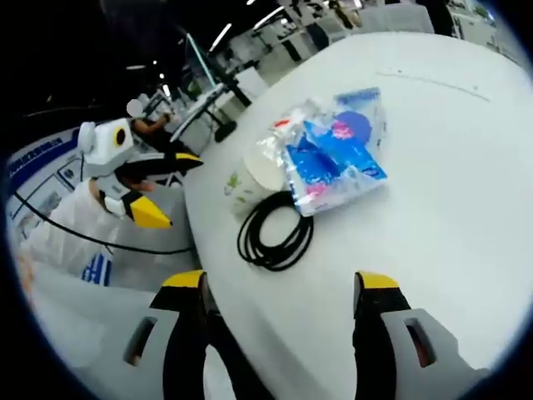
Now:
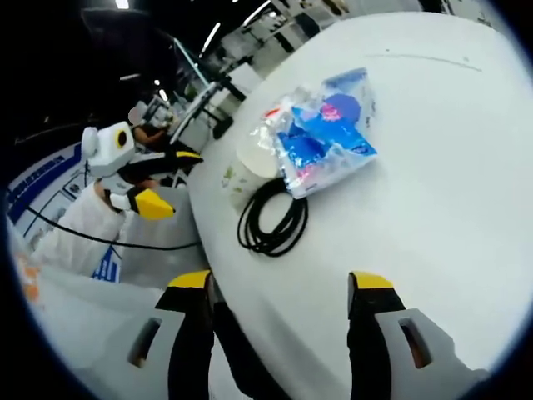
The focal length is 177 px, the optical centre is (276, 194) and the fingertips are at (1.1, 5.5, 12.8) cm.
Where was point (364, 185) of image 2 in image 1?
[372, 206]
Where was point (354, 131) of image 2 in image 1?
[364, 151]
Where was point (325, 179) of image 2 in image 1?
[335, 199]
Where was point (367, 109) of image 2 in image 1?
[379, 131]
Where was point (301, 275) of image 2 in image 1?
[303, 291]
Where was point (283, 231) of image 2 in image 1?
[286, 246]
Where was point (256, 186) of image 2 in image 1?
[260, 197]
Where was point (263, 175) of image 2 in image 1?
[269, 187]
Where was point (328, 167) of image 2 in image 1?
[340, 187]
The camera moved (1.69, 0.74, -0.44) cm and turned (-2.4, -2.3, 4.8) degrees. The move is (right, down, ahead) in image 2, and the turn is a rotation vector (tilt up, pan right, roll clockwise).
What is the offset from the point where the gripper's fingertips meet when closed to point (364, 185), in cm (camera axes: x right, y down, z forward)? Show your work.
In image 1: (372, 206)
Lens distortion: too large to triangulate
Estimated depth ≈ 17.6 cm
Right of the camera ≈ 9.6 cm
Down from the camera ≈ -1.0 cm
From the fingertips = (right, down, depth) - fingertips = (9.6, -1.0, 17.6) - (1.1, 5.5, 12.8) = (8.5, -6.5, 4.8) cm
If I closed now, would that point be between the fingertips? no
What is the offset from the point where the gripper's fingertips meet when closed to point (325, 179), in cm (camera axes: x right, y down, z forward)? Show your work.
In image 1: (335, 199)
Lens distortion: too large to triangulate
Estimated depth ≈ 16.6 cm
Right of the camera = (x - centre x) * depth / focal length = (325 - 276) * 16.6 / 177 = 4.6 cm
Down from the camera = (y - centre y) * depth / focal length = (179 - 194) * 16.6 / 177 = -1.4 cm
From the fingertips = (right, down, depth) - fingertips = (4.6, -1.4, 16.6) - (1.1, 5.5, 12.8) = (3.5, -6.9, 3.8) cm
If I closed now, would that point be between the fingertips? no
